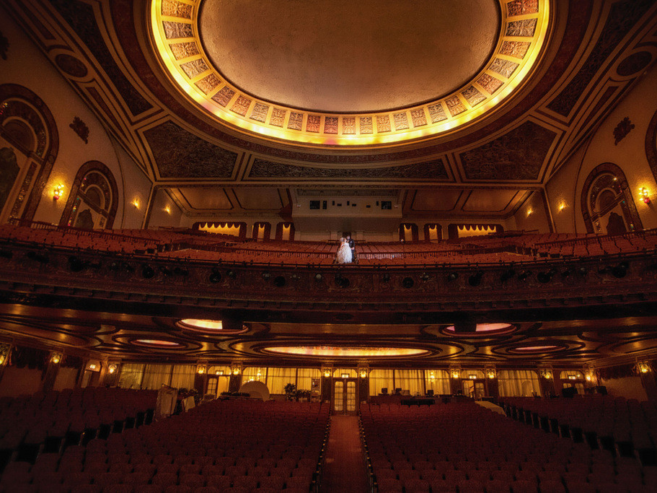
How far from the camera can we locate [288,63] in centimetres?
1358

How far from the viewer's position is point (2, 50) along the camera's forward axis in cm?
949

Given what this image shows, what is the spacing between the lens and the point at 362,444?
8.92m

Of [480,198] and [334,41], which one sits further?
[480,198]

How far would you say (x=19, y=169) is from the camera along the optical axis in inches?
404

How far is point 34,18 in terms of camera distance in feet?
32.0

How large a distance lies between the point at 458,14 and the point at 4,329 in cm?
1751

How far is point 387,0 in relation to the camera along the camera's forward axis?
11.3 metres

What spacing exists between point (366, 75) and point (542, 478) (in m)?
13.5

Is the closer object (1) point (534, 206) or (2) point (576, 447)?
(2) point (576, 447)

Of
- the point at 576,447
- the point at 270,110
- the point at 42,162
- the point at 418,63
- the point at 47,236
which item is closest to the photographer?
the point at 576,447

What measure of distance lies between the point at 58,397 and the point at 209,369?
7.24 m

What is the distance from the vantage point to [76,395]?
11.1 meters

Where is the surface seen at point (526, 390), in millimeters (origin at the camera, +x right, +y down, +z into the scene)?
(9441, 6879, 16976)

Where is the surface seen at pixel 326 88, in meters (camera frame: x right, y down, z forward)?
(-0.08, -6.46, 14.68)

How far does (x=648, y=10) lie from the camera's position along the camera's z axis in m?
9.34

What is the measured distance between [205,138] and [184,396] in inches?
419

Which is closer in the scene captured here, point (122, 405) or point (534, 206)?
point (122, 405)

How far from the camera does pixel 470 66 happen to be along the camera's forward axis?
43.5 feet

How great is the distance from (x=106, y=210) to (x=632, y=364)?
21.1 m

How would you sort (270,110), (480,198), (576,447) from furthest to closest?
(480,198) → (270,110) → (576,447)

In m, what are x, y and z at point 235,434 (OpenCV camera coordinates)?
(-1.82, 3.70, 7.10)

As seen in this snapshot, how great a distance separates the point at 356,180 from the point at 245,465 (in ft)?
44.3
